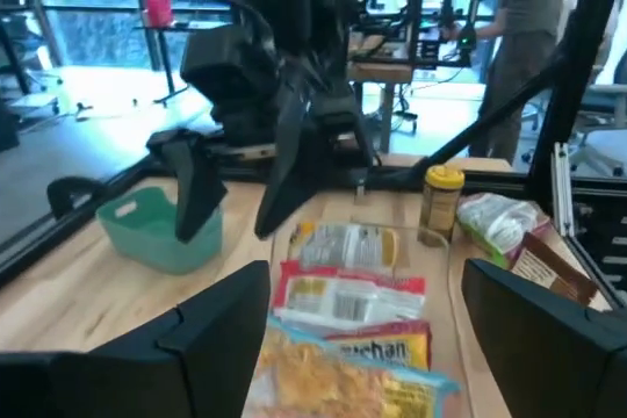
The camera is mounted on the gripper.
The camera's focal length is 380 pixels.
How far ahead of the fingertips is the yellow-lidded jar, measured along the gripper's pointing direction? Roughly is fine. Answer: 15 in
Sideways distance, fingertips to the yellow-lidded jar? Roughly is fine. Answer: right by 5 in
